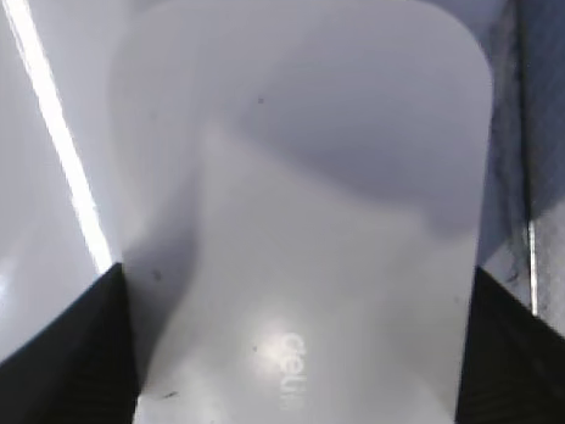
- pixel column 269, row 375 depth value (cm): 12
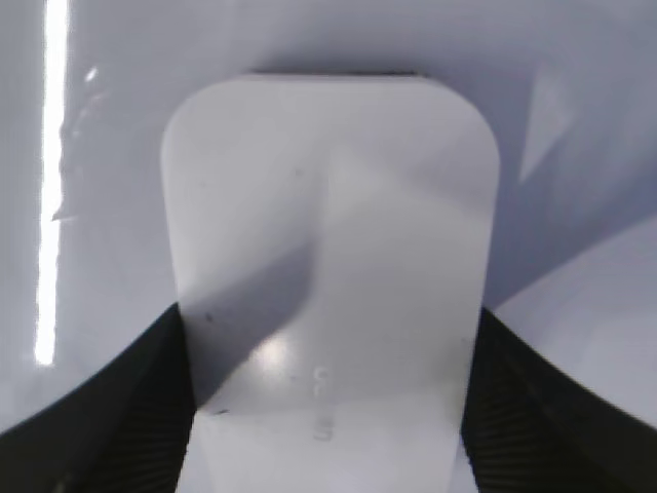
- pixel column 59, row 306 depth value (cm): 16
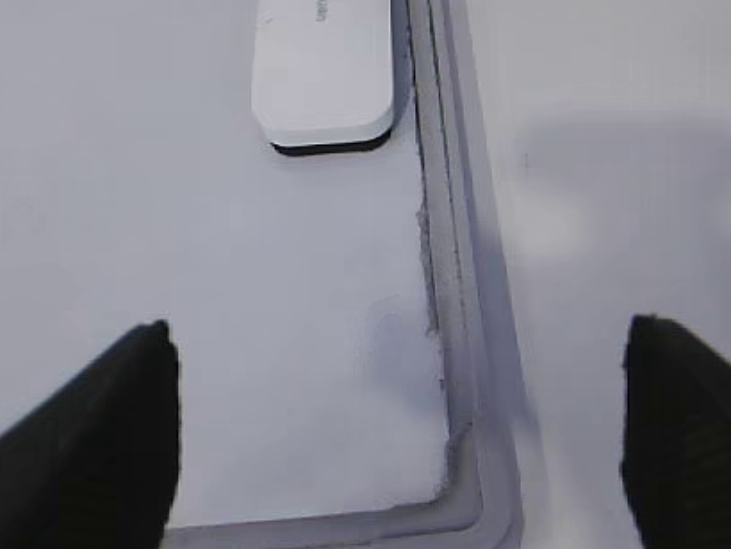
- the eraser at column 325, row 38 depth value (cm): 39
